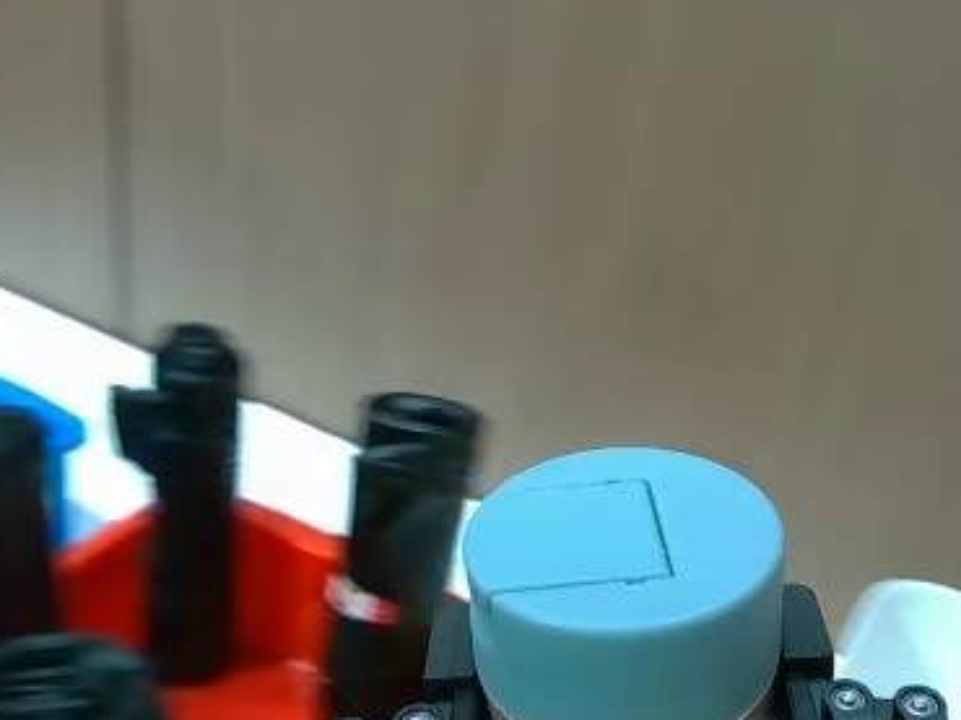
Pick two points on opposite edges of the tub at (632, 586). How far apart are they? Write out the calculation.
True size ~ 4.0 cm
Edges: (479, 662), (779, 634)
Apparent size = sqrt((779 - 479)**2 + (662 - 634)**2) = 301 px
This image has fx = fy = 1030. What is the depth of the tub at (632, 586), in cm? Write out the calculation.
Distance = focal length * true size / apparent size = 1030 * 4.0 / 301 = 13.7 cm
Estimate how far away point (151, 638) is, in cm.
44.3
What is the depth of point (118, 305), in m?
0.699
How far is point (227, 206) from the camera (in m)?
0.628
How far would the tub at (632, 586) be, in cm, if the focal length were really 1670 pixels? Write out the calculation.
Distance = focal length * true size / apparent size = 1670 * 4.0 / 301 = 22.2 cm
